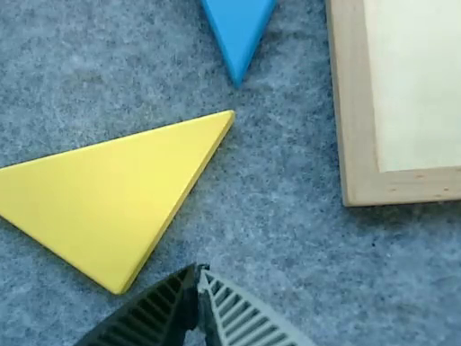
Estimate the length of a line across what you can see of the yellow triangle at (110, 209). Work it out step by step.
Actual span ≈ 4.4 cm
Opposite edges: (94, 145), (130, 284)
Span in the image = √((130 - 94)² + (284 - 145)²) = 144 px
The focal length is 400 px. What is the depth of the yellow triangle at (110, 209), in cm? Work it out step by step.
Depth = focal length · actual span / span in the image = 400 · 4.4 / 144 = 12.2 cm
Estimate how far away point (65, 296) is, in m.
0.133
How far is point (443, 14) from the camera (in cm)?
11.7
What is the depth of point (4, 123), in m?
0.139
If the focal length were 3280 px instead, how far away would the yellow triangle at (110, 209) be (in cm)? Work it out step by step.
Depth = focal length · actual span / span in the image = 3280 · 4.4 / 144 = 100.2 cm
